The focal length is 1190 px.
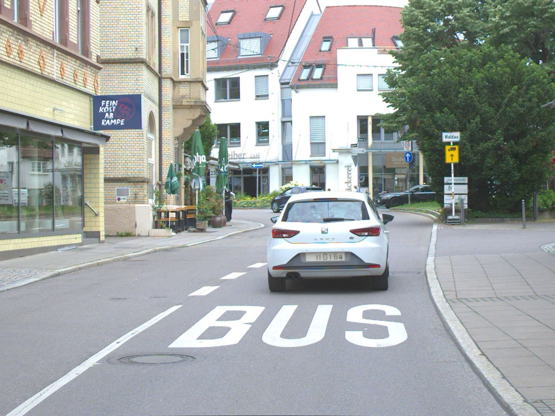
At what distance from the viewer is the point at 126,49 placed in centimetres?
3794

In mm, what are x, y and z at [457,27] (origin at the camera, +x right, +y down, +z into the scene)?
(8599, -8578, 56938)

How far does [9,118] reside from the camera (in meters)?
23.0

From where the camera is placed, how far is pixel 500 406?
27.6 feet

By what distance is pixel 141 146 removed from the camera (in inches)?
1493

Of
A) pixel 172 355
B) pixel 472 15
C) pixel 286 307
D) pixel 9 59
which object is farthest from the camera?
pixel 472 15

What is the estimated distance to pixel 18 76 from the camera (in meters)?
24.2

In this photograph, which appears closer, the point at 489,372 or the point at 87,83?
the point at 489,372

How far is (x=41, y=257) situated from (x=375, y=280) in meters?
10.7

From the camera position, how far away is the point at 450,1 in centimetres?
5761

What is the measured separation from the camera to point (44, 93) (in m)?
26.0

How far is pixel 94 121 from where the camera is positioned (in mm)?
30129

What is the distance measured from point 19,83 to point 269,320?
12343mm

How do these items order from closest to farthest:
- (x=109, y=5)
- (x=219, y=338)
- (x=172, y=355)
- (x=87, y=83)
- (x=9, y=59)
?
(x=172, y=355)
(x=219, y=338)
(x=9, y=59)
(x=87, y=83)
(x=109, y=5)

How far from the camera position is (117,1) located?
37.9m

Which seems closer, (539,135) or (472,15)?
(539,135)

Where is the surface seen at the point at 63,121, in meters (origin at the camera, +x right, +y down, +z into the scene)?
(-4.93, -1.98, 27.24)

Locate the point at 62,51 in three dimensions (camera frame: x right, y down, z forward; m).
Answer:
(-5.01, -3.64, 27.68)

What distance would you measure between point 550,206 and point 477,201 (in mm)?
8882

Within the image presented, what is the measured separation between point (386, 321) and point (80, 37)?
17.5m

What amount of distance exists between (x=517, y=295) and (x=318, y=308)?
104 inches

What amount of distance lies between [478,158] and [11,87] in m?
21.0
